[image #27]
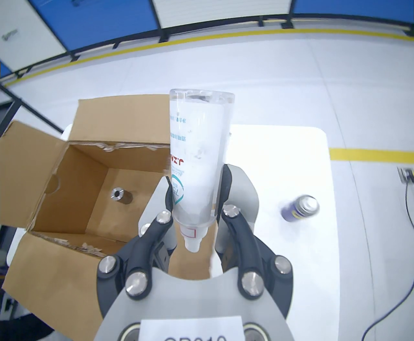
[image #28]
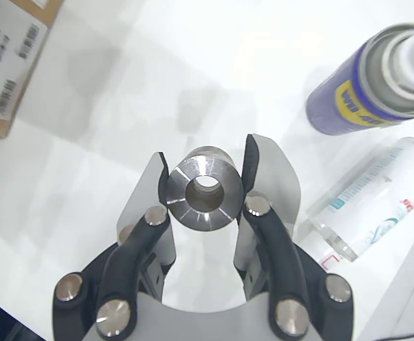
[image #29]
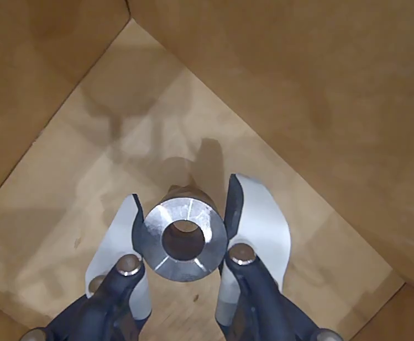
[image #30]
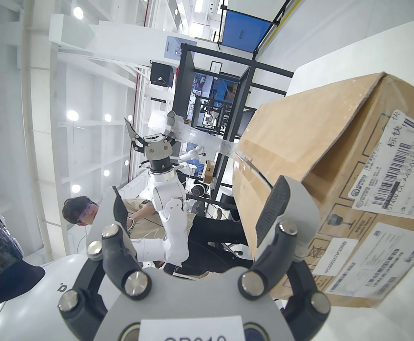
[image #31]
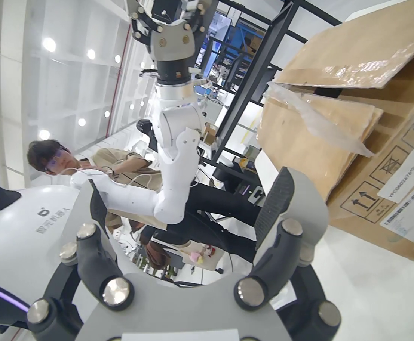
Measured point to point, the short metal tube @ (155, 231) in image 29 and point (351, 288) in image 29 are 194 mm apart.
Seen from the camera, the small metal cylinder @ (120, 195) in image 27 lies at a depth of 413 mm.
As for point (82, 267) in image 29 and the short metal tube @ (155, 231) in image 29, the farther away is point (82, 267) in image 29.
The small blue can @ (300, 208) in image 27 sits 285 mm from the camera.
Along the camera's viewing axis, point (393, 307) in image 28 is 727 mm out.
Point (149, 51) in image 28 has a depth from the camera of 212 mm.
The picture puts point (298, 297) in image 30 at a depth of 66 mm.
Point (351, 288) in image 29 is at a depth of 218 mm.
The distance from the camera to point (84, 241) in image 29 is 186 mm.
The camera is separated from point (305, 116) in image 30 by 173 mm.
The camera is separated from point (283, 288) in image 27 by 64 mm.
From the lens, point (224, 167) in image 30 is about 890 mm away.
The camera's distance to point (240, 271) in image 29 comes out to 83 mm.
